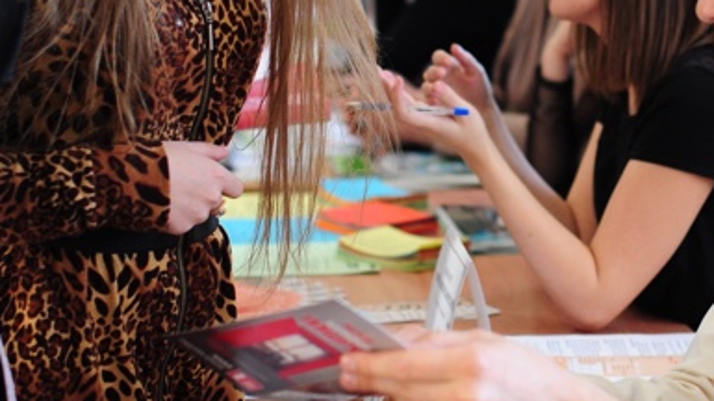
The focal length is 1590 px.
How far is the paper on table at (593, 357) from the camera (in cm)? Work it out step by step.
Edges: (514, 338), (694, 336)
True size ≈ 22.7 cm
Size in pixels = √((694 − 514)² + (338 − 336)²) = 180 px
Distance from the camera = focal length × true size ÷ size in pixels = 1590 × 22.7 ÷ 180 = 200.5 cm
